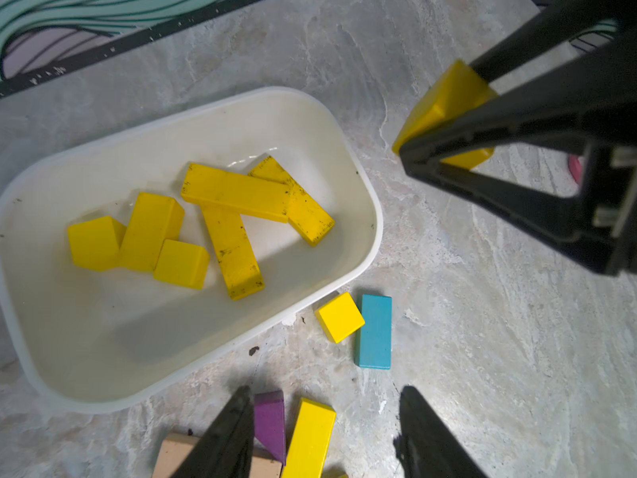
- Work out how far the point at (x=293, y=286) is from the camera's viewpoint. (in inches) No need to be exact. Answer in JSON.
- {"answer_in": 10}
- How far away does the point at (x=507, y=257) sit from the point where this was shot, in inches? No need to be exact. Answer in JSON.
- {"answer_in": 12}
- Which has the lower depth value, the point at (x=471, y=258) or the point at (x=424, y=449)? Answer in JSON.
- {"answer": "point at (x=424, y=449)"}
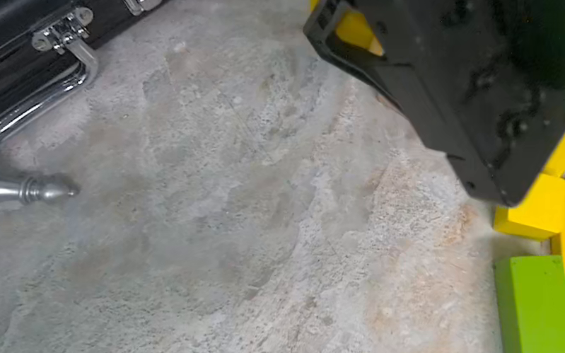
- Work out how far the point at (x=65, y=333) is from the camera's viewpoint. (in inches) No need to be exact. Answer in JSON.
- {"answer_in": 12}
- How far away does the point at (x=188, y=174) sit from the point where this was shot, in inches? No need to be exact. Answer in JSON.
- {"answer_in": 12}
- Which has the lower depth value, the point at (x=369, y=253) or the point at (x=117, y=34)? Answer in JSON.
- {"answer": "point at (x=369, y=253)"}
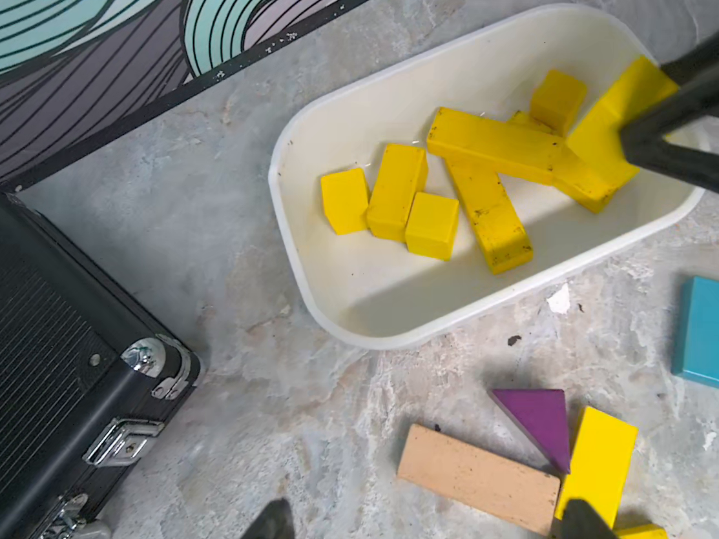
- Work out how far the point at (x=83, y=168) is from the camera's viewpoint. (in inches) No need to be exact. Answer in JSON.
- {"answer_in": 16}
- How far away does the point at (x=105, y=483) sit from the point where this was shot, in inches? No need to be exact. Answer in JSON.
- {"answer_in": 11}
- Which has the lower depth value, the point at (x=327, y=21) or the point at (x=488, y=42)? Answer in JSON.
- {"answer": "point at (x=488, y=42)"}
